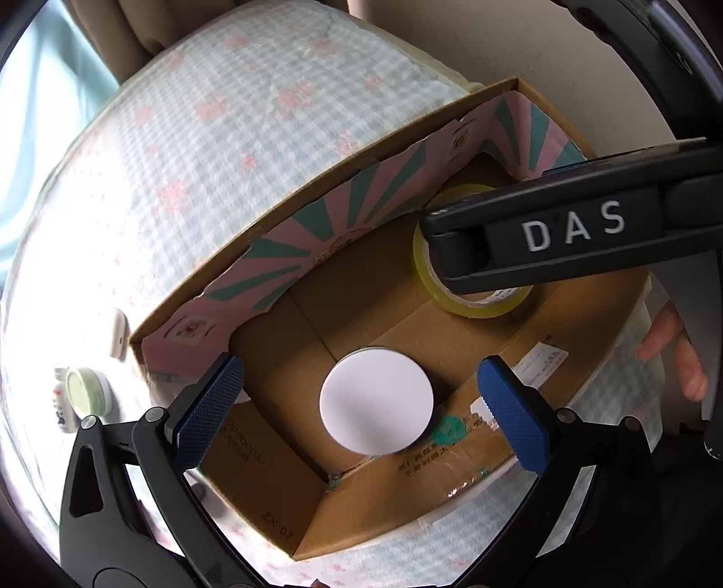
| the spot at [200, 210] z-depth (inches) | 9.3 |
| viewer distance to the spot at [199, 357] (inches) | 6.7 |
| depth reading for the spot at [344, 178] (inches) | 5.4 |
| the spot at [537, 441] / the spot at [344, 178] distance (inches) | 5.6 |
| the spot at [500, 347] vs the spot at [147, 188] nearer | spot at [500, 347] |
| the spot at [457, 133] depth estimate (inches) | 6.3 |
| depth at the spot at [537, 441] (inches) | 2.4 |
